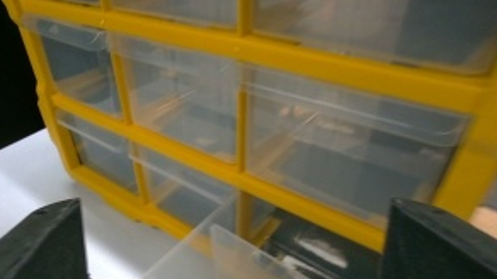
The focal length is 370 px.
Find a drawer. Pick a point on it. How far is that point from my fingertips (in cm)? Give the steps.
Where the fingertips would meet: pixel (231, 215), depth ≈ 11.2 cm
Drawer: pixel (354, 147), depth ≈ 19.8 cm
Forward = object depth − fingertip depth = 19.8 − 11.2 = 8.6 cm
Right of the fingertips ≈ 7.3 cm
Down from the fingertips ≈ -3.1 cm
Straight-line distance = √(forward² + right² + down²) = √(8.6² + 7.3² + (-3.1)²) = 11.7 cm
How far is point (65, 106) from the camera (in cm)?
38.1
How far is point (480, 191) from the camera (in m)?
0.161
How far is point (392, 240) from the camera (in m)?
0.092
